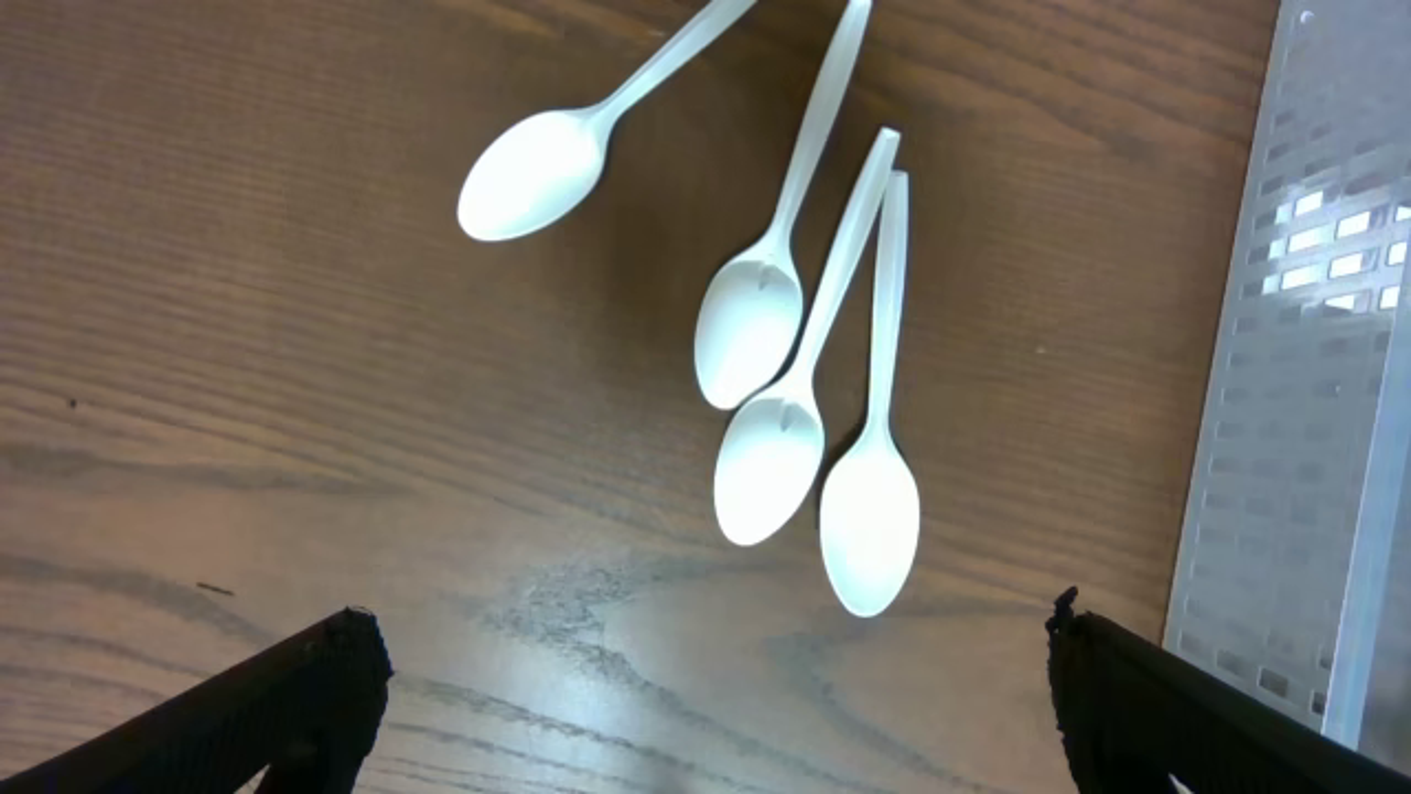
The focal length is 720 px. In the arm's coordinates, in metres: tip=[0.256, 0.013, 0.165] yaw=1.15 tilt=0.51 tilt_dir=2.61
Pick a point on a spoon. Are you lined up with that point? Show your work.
Spoon: pixel (772, 448)
Going straight down, the gripper lands at: (678, 508)
Error right in the picture: about 0.035 m
Error up in the picture: about 0.023 m
Picture right, in the arm's axes = (cos(yaw), sin(yaw)) = (cos(1.15), sin(1.15)) = (0.408, 0.913)
Picture up, in the arm's axes = (-sin(yaw), cos(yaw)) = (-0.913, 0.408)
Move = error right * picture right + error up * picture up = 0.035 * (0.408, 0.913) + 0.023 * (-0.913, 0.408) = (-0.007, 0.041) m
New position = tip + move = (0.256, 0.013) + (-0.007, 0.041) = (0.249, 0.054) m
Length of the move = sqrt((-0.007)^2 + 0.041^2) = 0.042 m
Lined up (within 0.02 m)? 0.042 >= 0.02, so no
